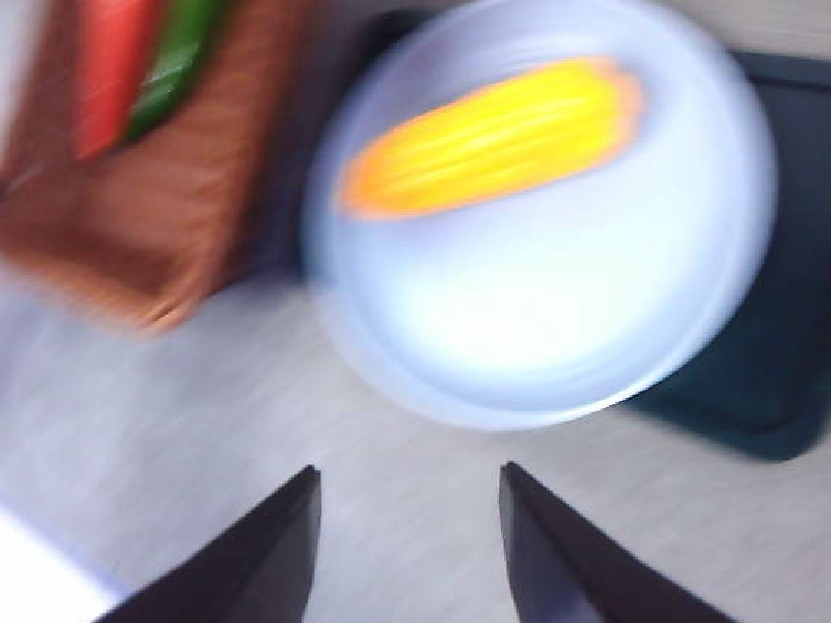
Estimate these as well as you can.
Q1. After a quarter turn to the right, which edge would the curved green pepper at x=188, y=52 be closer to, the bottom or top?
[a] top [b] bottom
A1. [a]

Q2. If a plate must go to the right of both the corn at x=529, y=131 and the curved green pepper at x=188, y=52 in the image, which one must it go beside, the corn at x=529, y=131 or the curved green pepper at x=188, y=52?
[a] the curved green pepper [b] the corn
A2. [b]

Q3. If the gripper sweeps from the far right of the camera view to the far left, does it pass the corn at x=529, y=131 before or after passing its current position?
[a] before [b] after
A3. [a]

